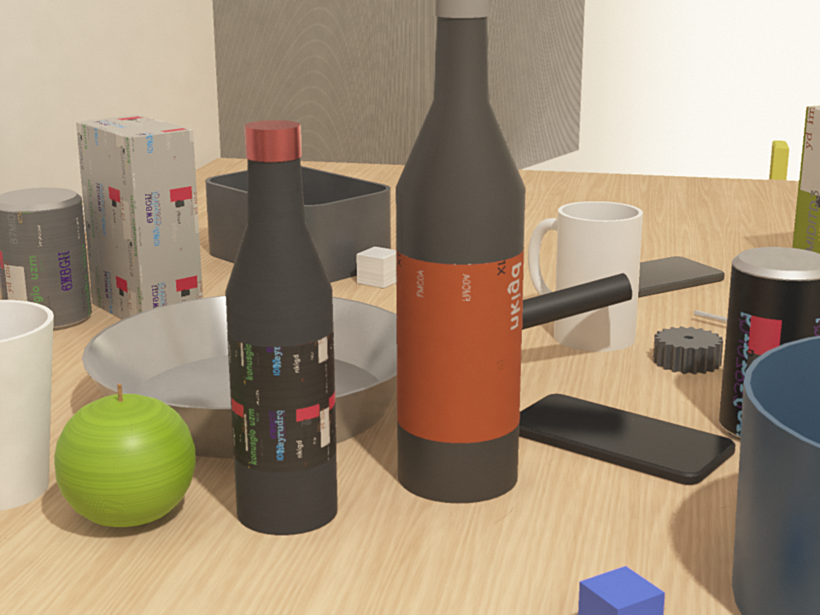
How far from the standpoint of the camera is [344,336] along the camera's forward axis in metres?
0.96

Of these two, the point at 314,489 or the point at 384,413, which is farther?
the point at 384,413

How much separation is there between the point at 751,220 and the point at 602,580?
874 mm

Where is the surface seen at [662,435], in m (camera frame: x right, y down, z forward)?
(0.167, 0.085, 0.812)

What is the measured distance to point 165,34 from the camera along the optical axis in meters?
1.53

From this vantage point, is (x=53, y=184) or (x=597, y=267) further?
(x=53, y=184)

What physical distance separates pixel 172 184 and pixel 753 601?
60.7 centimetres

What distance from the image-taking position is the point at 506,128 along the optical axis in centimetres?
521.2

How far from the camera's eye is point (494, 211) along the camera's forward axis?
0.69 m

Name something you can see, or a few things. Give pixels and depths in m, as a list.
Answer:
- mug (589,263): 0.966 m
- cube (377,267): 1.146 m

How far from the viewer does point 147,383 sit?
91.3cm

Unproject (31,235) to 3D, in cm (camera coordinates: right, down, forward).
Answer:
(-31.1, -5.9, 100.6)

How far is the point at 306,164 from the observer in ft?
5.57

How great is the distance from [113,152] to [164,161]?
4.4 centimetres

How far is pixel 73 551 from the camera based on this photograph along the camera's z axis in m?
0.69

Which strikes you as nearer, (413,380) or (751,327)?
(413,380)

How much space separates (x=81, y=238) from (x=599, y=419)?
0.47 m

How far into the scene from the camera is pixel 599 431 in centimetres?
81.8
